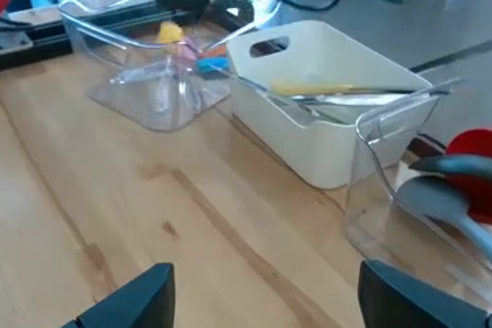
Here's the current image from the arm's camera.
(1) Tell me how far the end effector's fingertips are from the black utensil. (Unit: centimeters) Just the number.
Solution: 30.1
